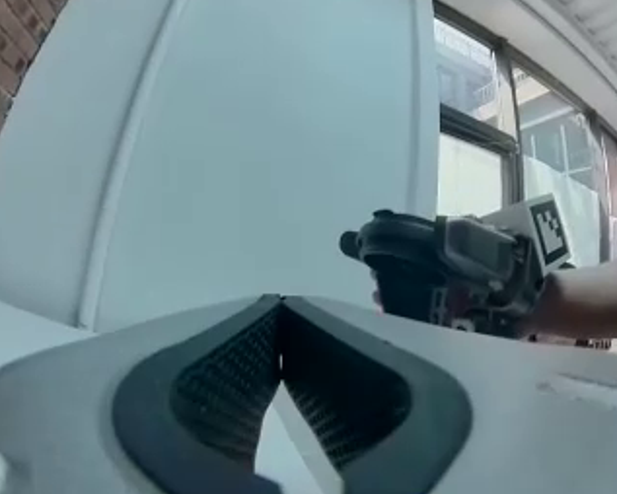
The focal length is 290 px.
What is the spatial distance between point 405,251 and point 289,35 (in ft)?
2.893

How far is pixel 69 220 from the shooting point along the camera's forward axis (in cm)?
61.6

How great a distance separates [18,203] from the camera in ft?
1.840

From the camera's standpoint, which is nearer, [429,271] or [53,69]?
[429,271]

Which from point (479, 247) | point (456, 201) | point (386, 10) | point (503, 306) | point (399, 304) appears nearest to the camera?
point (479, 247)

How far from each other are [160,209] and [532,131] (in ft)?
7.578

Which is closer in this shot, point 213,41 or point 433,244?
point 433,244

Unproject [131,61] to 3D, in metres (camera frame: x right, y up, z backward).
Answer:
(-0.505, 0.500, -0.621)

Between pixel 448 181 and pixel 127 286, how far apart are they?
146.9cm

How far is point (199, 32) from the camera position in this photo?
677 millimetres

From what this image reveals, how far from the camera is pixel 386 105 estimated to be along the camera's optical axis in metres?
0.908

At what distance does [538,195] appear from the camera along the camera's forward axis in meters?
1.757

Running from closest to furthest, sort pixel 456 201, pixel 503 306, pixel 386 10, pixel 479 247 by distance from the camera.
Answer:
pixel 479 247 < pixel 503 306 < pixel 386 10 < pixel 456 201

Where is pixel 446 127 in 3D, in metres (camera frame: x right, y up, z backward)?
(0.730, 0.574, -1.370)

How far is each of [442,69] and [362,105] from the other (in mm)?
940

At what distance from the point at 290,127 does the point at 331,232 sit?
0.330m

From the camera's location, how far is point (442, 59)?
4.572 ft

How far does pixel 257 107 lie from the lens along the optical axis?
76.2cm

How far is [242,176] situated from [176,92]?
0.308 meters

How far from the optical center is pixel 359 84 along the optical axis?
0.869m

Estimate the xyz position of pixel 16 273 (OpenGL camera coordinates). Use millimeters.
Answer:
(-736, -128, -576)

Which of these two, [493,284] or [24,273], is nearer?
[493,284]

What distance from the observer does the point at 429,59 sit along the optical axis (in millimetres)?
948
